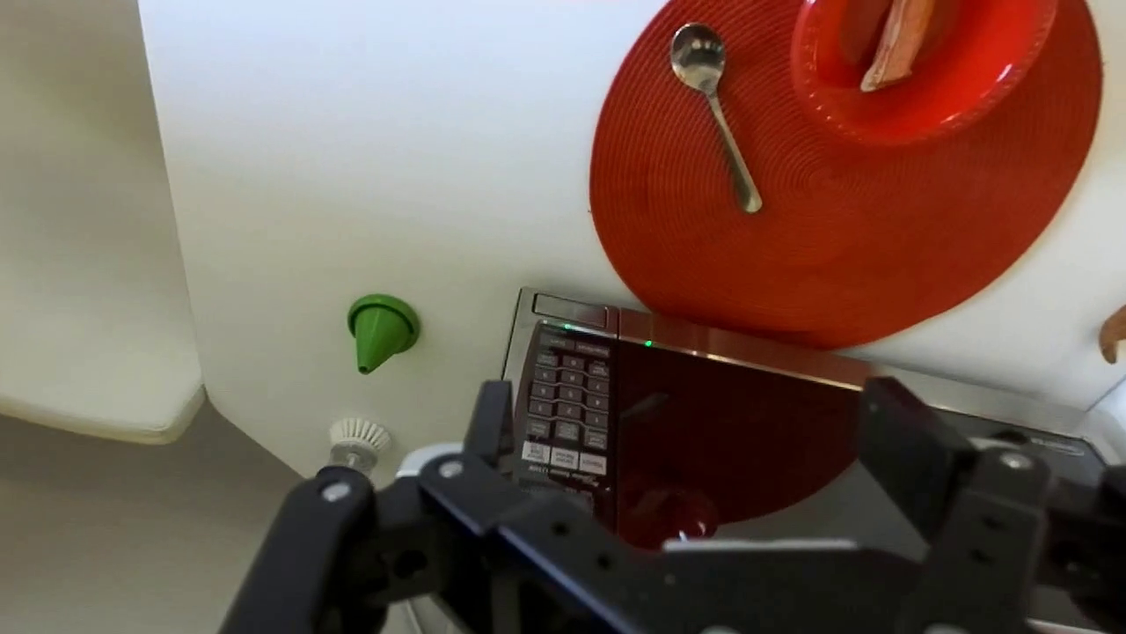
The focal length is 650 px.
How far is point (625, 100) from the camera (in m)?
0.483
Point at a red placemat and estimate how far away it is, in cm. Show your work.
Location: (889, 230)
Edges: (590, 173), (1077, 173)
Size in pixels = 1077 - 590 = 487 px
Real size: about 36.6 cm
Distance = focal length * real size / size in pixels = 650 * 36.6 / 487 = 48.9 cm
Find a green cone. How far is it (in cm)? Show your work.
Location: (384, 324)
Edges: (360, 298), (394, 354)
Size in pixels = sqrt((394 - 360)^2 + (354 - 298)^2) = 66 px
Real size: about 6.5 cm
Distance = focal length * real size / size in pixels = 650 * 6.5 / 66 = 64.0 cm
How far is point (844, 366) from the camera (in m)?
0.578
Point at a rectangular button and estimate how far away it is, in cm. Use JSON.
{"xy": [592, 463], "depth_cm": 43.8}
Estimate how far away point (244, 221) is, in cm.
58.1
